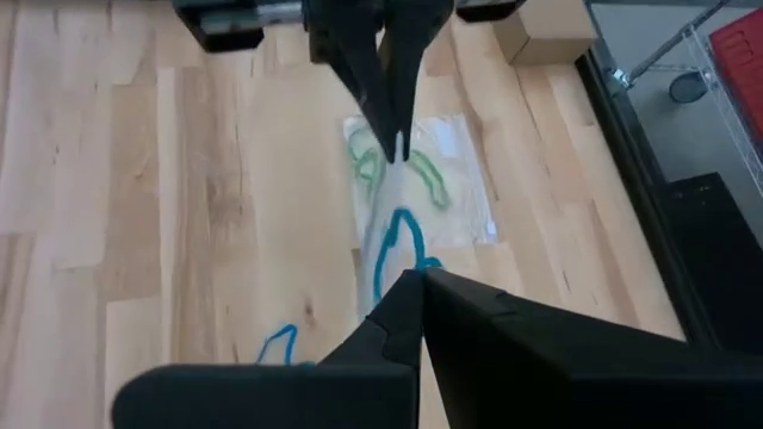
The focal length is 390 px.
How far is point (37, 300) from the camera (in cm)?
32.4
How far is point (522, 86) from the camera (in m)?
0.51
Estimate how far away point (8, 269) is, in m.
0.33
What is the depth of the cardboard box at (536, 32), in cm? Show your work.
Real size ≈ 12.7 cm
Edges: (495, 32), (595, 32)
Apparent size = 595 - 495 = 100 px
Depth = focal length * real size / apparent size = 390 * 12.7 / 100 = 49.5 cm
